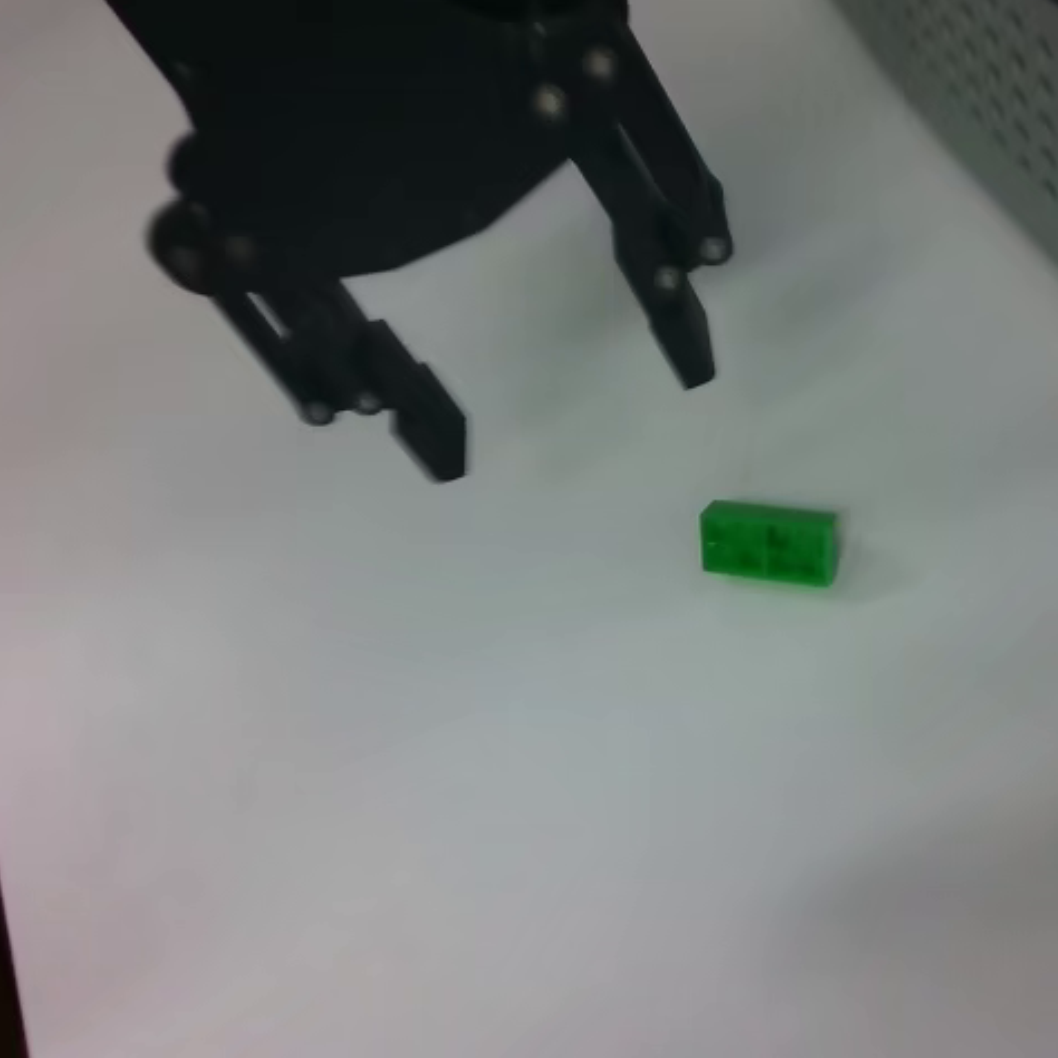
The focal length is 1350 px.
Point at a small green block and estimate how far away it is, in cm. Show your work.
Pixel: (748, 539)
Opposite edges: (701, 536), (837, 551)
Size in pixels = sqrt((837 - 701)^2 + (551 - 536)^2) = 137 px
Physical size ≈ 3.3 cm
Distance = focal length * physical size / size in pixels = 1350 * 3.3 / 137 = 32.5 cm
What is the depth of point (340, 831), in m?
0.33
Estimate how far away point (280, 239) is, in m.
0.24
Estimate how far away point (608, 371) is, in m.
0.38
